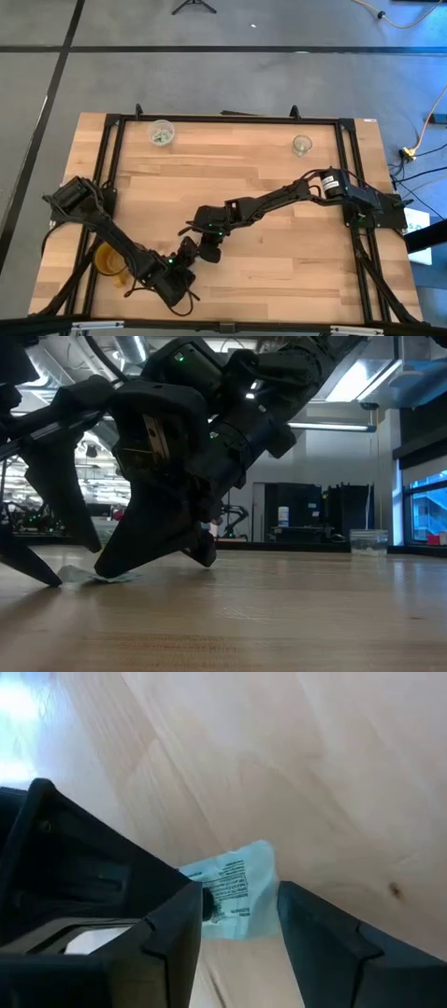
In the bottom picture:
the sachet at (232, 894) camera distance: 12.7 cm.
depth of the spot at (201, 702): 13.3 cm.
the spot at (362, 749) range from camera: 9.7 cm.
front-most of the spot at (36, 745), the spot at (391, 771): The spot at (391, 771).
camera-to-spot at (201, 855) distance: 13.9 cm.
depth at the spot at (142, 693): 15.5 cm.
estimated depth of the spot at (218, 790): 13.1 cm.
